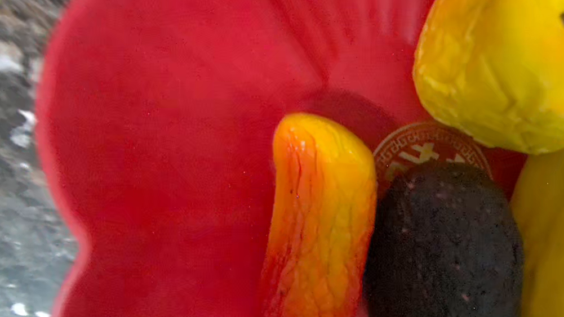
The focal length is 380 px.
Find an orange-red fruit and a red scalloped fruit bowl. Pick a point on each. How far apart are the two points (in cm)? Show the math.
Orange-red fruit: pixel (324, 199), depth ≈ 11.8 cm
Red scalloped fruit bowl: pixel (252, 14), depth ≈ 12.9 cm
Difference in the image plane ≈ 6.2 cm
Depth difference = 12.9 - 11.8 = 1.1 cm
Straight-line distance = √(difference in the image plane² + depth difference²) = √(6.2² + 1.1²) = 6.3 cm
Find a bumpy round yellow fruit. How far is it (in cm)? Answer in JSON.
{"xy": [538, 28], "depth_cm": 10.1}
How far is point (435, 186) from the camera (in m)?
0.121
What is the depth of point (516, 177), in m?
0.159
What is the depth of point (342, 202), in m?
0.118
